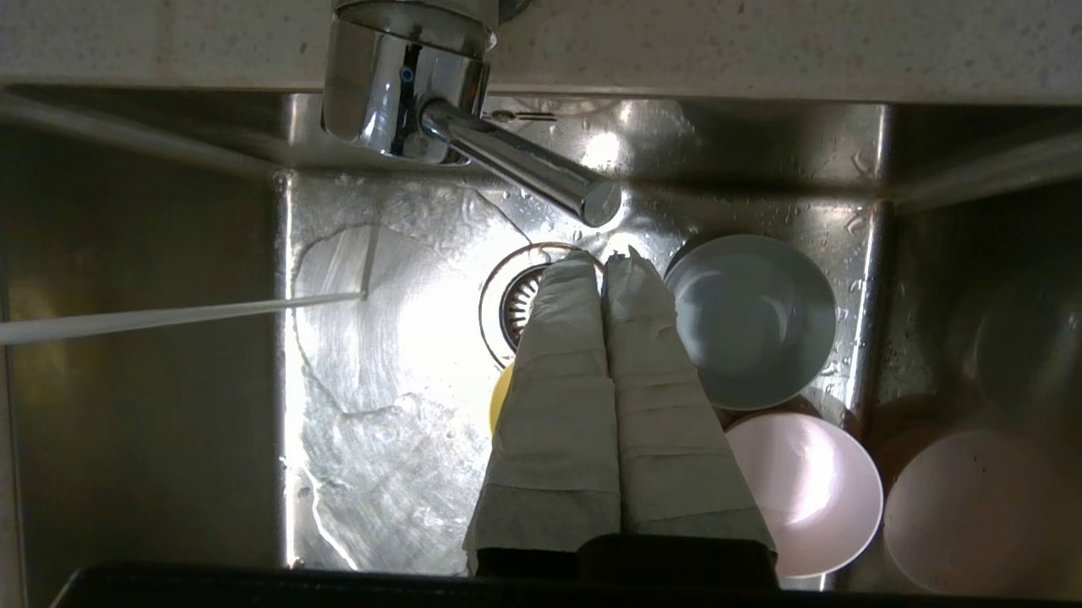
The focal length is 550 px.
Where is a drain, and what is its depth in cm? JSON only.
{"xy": [509, 292], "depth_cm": 43.4}
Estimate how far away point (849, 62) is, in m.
0.183
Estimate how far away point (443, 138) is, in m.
0.150
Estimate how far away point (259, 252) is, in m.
0.449
